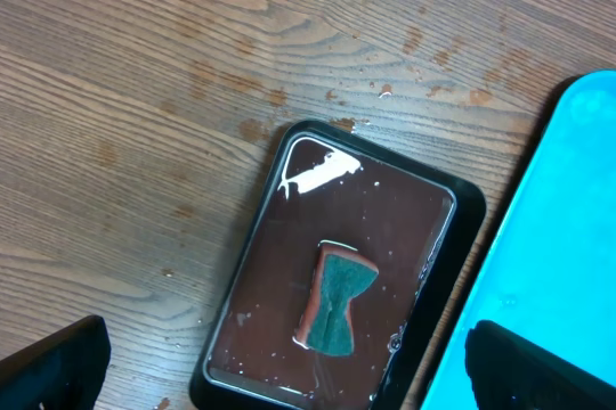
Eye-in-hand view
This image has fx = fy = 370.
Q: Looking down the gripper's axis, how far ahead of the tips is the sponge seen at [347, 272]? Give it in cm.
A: Around 19.7 cm forward.
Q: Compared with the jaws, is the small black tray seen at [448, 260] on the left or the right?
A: Right, no doubt.
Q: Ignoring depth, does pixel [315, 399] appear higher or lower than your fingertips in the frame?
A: Pixel [315, 399] is lower in the frame.
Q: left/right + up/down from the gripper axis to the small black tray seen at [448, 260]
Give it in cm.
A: Shift 14.8 cm right and 12.4 cm down.
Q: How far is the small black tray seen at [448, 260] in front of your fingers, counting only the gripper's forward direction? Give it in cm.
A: Looks like 21.4 cm.
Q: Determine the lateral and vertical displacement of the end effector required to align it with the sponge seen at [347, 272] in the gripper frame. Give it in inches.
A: You'd move 2.0 in right and 4.9 in down.
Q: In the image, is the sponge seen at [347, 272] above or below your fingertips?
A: The sponge seen at [347, 272] appears above the fingertips in the image.
